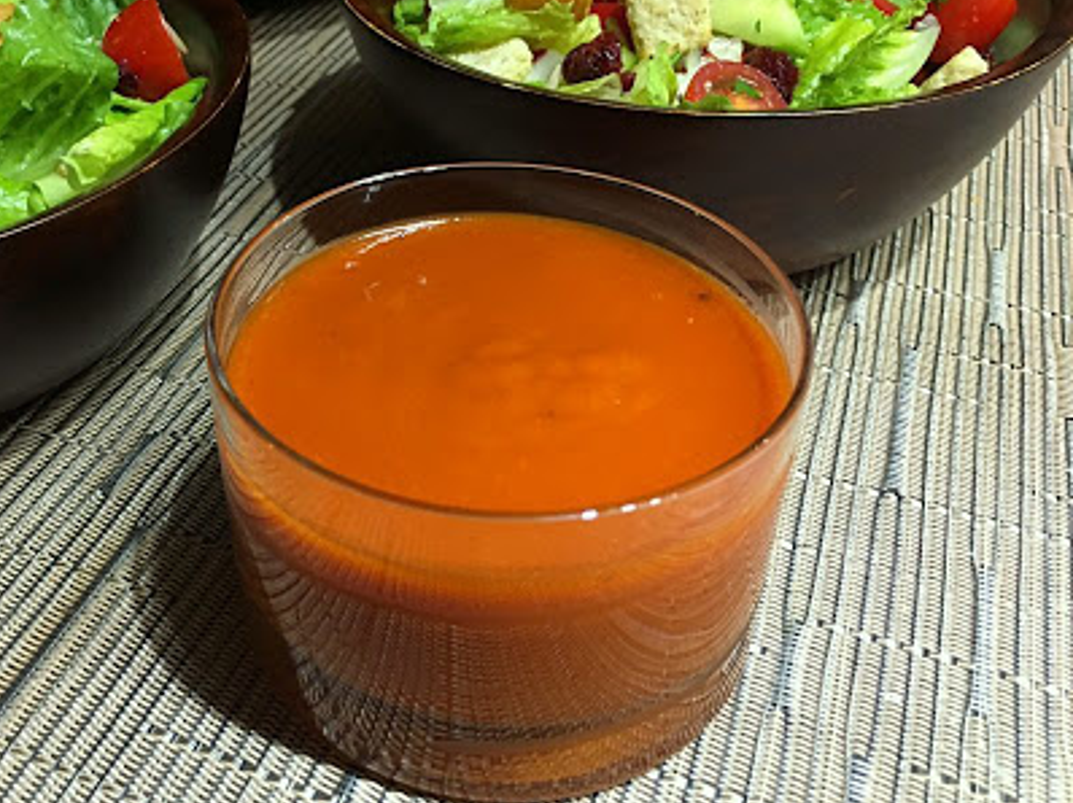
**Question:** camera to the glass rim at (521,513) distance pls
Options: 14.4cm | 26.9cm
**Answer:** 26.9cm

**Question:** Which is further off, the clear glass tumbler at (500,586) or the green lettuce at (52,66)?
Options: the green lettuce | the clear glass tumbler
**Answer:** the green lettuce

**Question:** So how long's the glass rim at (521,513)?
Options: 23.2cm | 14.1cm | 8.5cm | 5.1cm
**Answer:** 8.5cm

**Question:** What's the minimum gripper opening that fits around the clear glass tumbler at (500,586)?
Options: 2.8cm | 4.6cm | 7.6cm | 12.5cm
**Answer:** 7.6cm

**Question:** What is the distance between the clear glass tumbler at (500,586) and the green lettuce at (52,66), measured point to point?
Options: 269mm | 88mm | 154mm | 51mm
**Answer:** 154mm

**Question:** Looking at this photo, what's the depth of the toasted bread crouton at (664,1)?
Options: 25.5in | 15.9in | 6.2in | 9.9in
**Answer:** 15.9in

